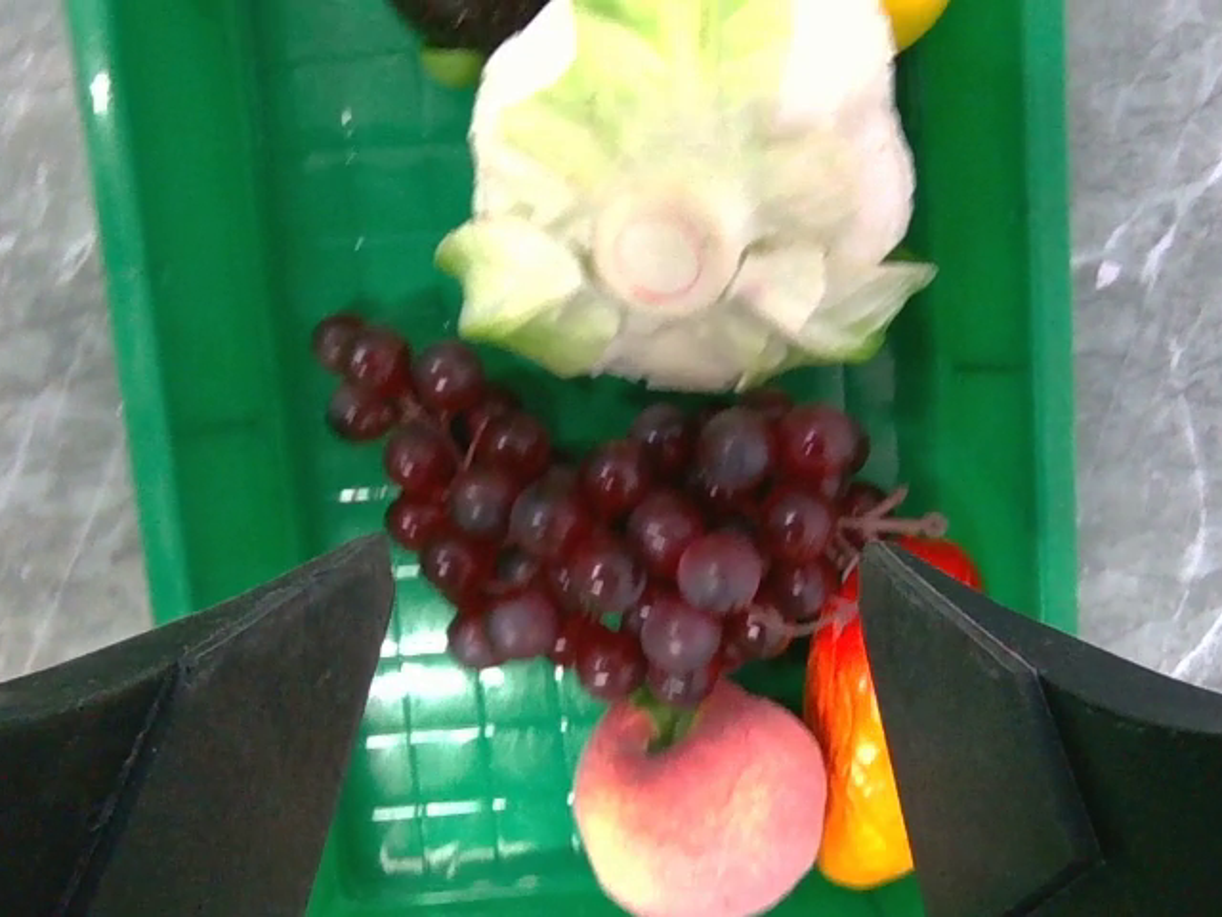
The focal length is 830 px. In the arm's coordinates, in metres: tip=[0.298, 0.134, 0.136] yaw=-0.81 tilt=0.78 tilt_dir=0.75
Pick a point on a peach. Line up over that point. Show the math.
Peach: at (694, 810)
Spot straight below the gripper: (634, 503)
Offset right in the picture ≈ 0.016 m
Offset up in the picture ≈ -0.082 m
Picture right, in the arm's axes = (cos(yaw), sin(yaw)) = (cos(-0.81), sin(-0.81)) = (0.689, -0.724)
Picture up, in the arm's axes = (-sin(yaw), cos(yaw)) = (0.724, 0.689)
Move = offset right × picture right + offset up × picture up = 0.016 × (0.689, -0.724) + (-0.082) × (0.724, 0.689) = (-0.048, -0.068) m
Target = tip + move = (0.298, 0.134) + (-0.048, -0.068) = (0.250, 0.066) m
Length of the move = √((-0.048)² + (-0.068)²) = 0.083 m
Lined up before moving (within 0.02 m)? 0.083 ≥ 0.02, so no
